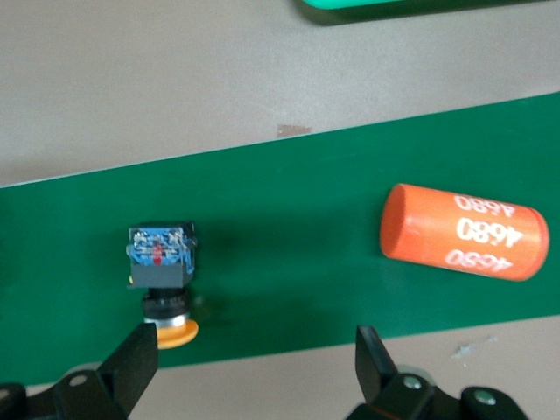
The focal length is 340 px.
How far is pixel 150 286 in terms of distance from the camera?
0.702 ft

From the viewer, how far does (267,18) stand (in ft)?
0.899

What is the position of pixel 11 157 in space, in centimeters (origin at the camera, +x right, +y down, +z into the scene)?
(-24.2, -4.9, 30.0)

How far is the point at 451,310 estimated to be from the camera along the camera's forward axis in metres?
0.230

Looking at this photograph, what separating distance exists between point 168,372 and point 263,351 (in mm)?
146

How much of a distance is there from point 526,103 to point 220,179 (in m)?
0.200

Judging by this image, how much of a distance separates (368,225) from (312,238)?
0.038m

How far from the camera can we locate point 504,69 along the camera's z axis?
0.274 metres

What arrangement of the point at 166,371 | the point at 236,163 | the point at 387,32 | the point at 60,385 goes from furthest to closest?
the point at 166,371
the point at 387,32
the point at 236,163
the point at 60,385

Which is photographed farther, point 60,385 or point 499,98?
point 499,98

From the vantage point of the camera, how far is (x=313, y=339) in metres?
0.235

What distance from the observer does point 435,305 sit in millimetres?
230

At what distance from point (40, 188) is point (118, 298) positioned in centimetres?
9.1

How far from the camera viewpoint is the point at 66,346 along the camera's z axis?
0.798 ft

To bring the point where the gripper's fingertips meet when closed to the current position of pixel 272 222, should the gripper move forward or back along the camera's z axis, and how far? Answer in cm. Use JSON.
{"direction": "forward", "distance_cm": 6.2}

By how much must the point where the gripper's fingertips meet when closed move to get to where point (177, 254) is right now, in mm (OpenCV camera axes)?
(-55, -33, 47)

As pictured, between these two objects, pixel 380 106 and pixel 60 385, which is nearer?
pixel 60 385

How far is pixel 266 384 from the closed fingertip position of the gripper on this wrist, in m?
0.196

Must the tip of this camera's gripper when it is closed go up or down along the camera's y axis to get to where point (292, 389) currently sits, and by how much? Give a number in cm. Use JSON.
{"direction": "down", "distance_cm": 11.4}

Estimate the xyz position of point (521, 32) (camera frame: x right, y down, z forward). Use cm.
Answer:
(19.2, -14.3, 26.9)

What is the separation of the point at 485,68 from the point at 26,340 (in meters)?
0.411

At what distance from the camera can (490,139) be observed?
214 millimetres

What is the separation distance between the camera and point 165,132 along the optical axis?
0.292 meters

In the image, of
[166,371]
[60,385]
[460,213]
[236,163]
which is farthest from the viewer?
[166,371]

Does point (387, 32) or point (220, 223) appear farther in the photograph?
point (387, 32)

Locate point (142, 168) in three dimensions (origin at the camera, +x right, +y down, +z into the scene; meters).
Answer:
(-0.093, -0.029, 0.223)

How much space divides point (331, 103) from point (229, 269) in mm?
159
